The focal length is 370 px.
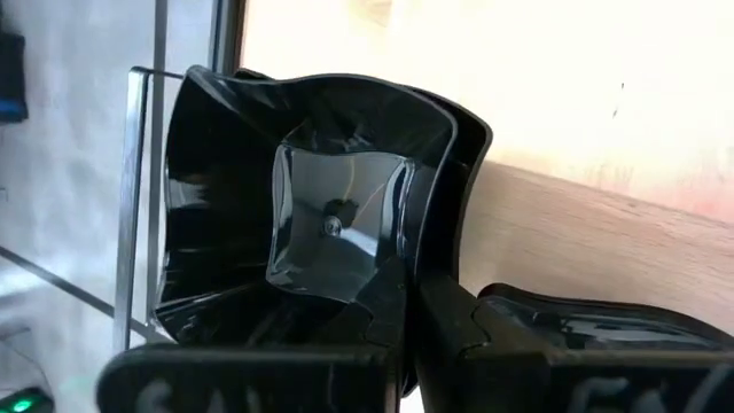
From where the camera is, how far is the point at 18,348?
2346 mm

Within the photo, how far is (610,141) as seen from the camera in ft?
0.76

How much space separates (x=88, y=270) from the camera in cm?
200.5

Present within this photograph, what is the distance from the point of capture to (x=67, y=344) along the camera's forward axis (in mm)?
2118

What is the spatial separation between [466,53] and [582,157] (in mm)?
106

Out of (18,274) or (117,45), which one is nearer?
(117,45)

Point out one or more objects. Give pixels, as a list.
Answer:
- glossy black wavy-rimmed mini plate (334,218)

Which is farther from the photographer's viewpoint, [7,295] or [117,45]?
[7,295]

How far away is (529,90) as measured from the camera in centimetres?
24.7

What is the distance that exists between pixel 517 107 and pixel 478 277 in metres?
0.16

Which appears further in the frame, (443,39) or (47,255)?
(47,255)

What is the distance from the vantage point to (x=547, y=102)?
243 mm

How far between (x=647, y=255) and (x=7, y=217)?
3207 millimetres

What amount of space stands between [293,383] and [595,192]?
0.12 m

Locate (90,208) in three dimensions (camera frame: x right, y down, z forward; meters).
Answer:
(-1.475, -0.013, 1.934)

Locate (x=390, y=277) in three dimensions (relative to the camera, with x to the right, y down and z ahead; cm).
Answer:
(0.5, 1.6, 9.0)

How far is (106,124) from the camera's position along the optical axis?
179.4cm

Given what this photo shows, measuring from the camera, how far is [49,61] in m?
1.93
